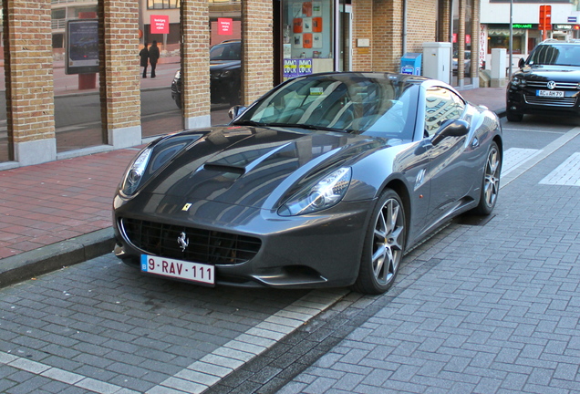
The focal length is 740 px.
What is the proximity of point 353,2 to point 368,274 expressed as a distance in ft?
53.0

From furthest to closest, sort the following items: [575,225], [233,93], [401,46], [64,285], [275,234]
[401,46] > [233,93] > [575,225] > [64,285] > [275,234]

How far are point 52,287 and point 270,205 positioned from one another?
70.7 inches

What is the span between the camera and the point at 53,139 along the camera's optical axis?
9.66 m

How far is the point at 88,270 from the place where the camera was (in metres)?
5.62

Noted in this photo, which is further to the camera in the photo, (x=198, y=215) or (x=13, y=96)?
(x=13, y=96)

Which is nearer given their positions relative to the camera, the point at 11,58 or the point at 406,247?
the point at 406,247

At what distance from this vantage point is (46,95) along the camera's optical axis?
9562 mm

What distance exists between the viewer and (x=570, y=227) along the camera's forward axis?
22.9ft

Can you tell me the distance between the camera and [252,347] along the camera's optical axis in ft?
13.6

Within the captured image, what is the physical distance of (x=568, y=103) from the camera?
1558 cm

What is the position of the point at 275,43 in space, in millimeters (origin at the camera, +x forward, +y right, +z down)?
(16453, -313, -3401)

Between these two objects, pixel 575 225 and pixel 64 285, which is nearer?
pixel 64 285

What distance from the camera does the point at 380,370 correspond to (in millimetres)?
3867

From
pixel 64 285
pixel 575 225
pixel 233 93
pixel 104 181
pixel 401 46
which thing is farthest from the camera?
pixel 401 46

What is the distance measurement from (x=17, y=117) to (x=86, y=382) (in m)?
6.23

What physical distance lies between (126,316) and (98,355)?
24.1 inches

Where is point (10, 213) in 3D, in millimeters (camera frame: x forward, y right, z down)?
(6676, -2510, 152)

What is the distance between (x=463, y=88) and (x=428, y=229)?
2009cm

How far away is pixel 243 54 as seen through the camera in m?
13.7

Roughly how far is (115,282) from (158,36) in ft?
23.1

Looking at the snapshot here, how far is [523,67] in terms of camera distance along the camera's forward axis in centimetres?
1722

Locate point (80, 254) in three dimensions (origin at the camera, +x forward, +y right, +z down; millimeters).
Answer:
(5777, -1627, 443)
